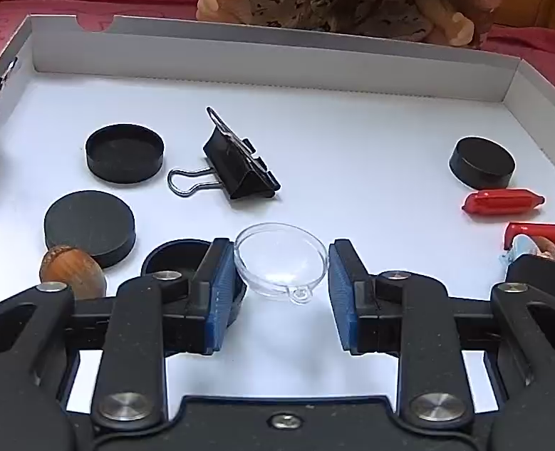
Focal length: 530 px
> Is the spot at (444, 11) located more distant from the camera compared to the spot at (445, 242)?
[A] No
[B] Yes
B
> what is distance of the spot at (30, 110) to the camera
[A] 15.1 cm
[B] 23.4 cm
B
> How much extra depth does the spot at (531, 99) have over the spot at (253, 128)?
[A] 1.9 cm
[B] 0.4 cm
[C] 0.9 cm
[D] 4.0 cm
D
